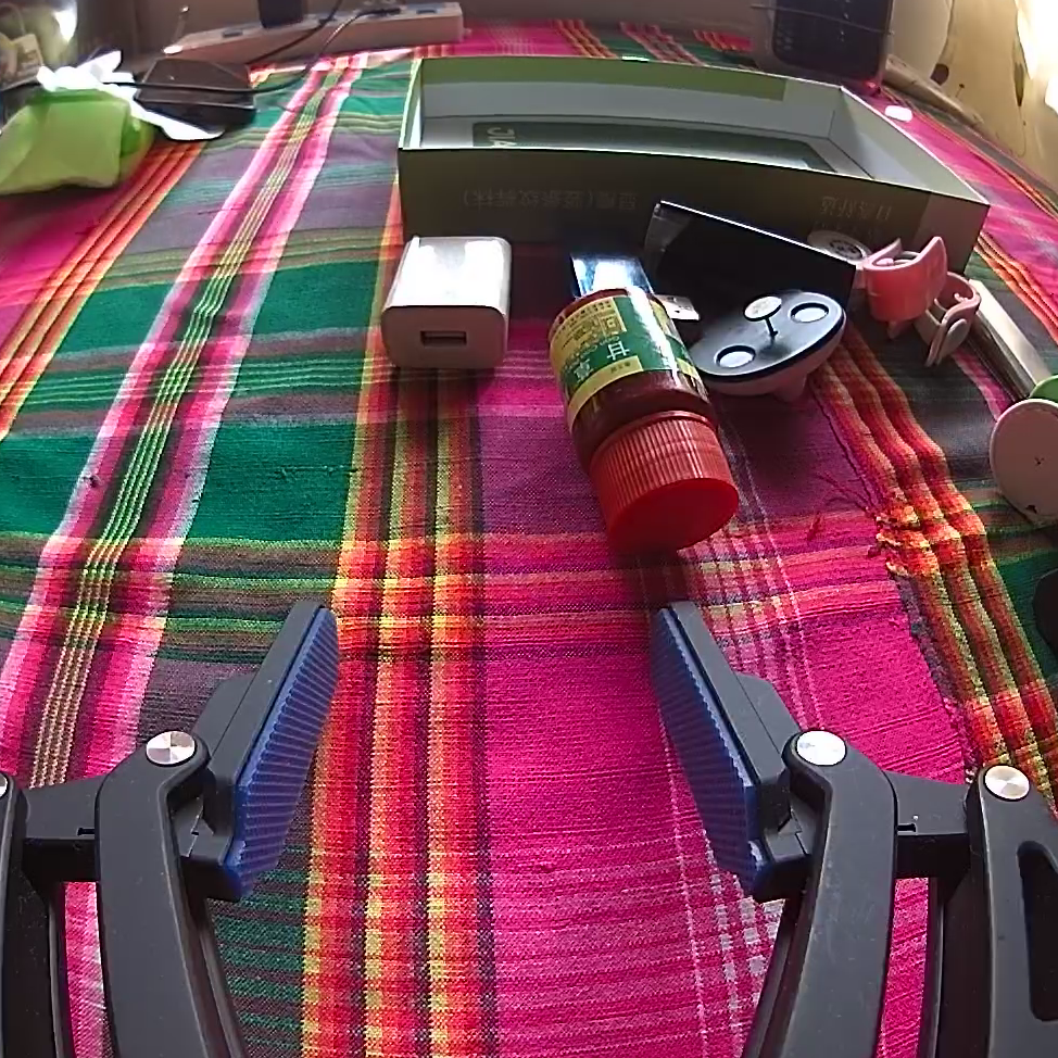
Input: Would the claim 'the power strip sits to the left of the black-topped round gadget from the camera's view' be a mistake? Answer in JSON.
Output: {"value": "no"}
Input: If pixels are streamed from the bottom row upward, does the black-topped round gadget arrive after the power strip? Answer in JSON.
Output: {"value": "no"}
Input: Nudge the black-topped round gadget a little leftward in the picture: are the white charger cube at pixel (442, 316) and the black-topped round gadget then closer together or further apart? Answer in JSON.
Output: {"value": "closer together"}
